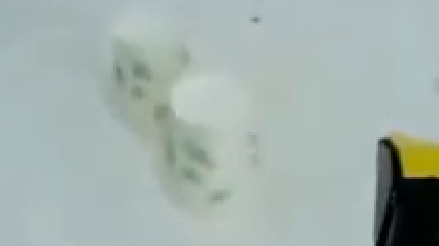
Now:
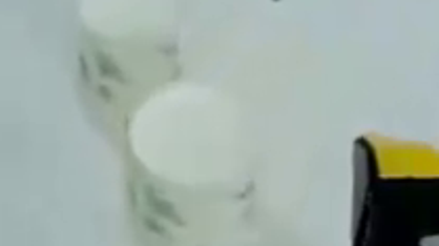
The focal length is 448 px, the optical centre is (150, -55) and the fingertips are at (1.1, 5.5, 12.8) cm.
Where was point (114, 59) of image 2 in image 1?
[145, 62]
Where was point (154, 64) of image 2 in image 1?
[174, 64]
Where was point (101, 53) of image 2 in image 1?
[134, 59]
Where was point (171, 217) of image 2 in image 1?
[206, 164]
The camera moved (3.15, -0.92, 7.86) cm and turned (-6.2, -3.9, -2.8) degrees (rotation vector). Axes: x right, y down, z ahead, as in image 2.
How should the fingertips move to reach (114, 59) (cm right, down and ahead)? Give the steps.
Same point in image 1: (145, 62)
Lens distortion: small
Without the rotation = (145, 62) rotated by (6.2, 3.9, 2.8) degrees = (171, 12)
Shift in x = 171 - 114 = 57 px
Pixels from centre = 171 - 150 = 21 px
Depth = (focal length × move right - pixels from centre × move ahead) / shift = (448 × 3.15 - 21 × 7.86) / 57 = (1411.2 - 165.06) / 57 = 1246.14 / 57 = 21.9 cm
Right of the camera ≈ -1.8 cm
Down from the camera ≈ 5.7 cm
Offset = (right, down, depth) - fingertips = (-1.8, 5.7, 21.9) - (1.1, 5.5, 12.8) = (-2.9, 0.2, 9.1) cm
Would closing now pinch that exact spot? no
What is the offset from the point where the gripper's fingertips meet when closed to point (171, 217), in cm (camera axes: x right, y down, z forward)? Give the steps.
Same point in image 1: (206, 164)
Lens distortion: too large to triangulate
Depth ≈ 14.9 cm
Right of the camera ≈ 0.8 cm
Down from the camera ≈ 10.4 cm
Offset = (right, down, depth) - fingertips = (0.8, 10.4, 14.9) - (1.1, 5.5, 12.8) = (-0.3, 4.9, 2.1) cm
Would closing now pinch that exact spot? no
